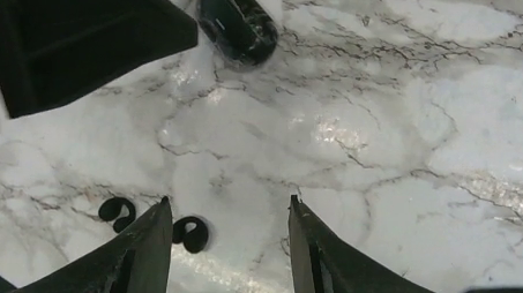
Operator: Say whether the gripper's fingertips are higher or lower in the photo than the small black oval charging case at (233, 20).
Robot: lower
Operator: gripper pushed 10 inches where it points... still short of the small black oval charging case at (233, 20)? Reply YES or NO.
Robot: NO
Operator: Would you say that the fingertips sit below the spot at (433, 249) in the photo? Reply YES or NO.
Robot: NO
